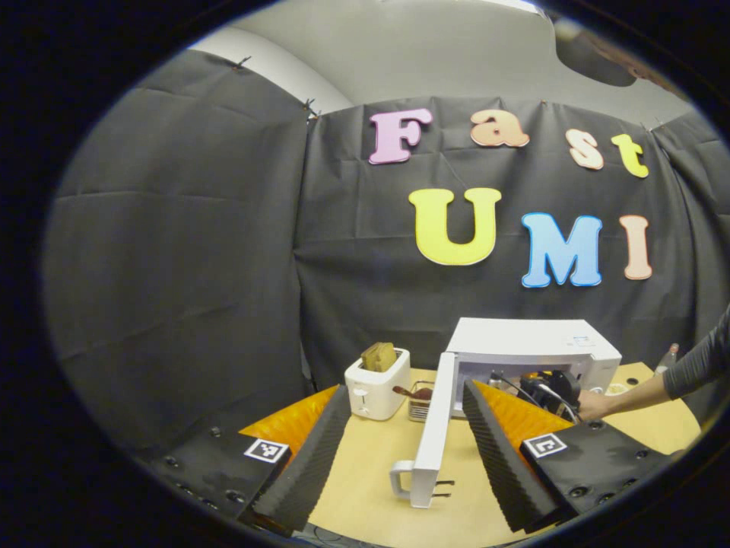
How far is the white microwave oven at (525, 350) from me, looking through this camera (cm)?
43.2 centimetres.
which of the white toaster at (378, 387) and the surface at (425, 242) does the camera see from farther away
The surface at (425, 242).
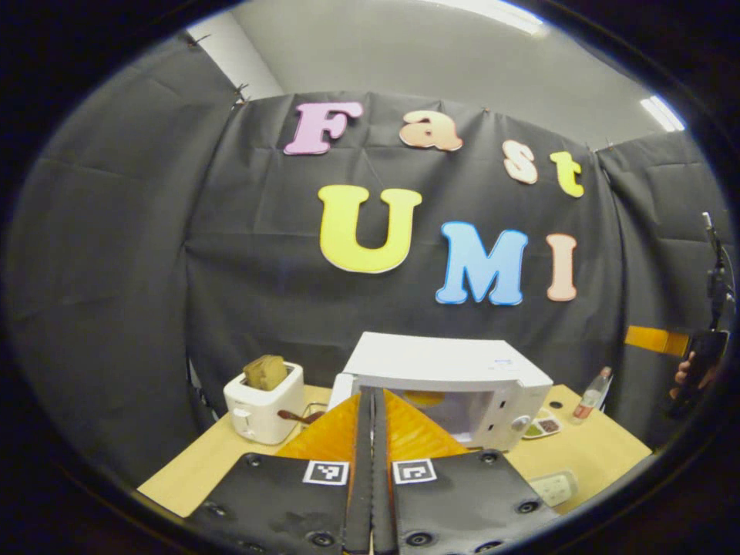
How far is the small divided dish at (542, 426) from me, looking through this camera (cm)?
46.7 centimetres.
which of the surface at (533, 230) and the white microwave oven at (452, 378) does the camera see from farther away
The surface at (533, 230).
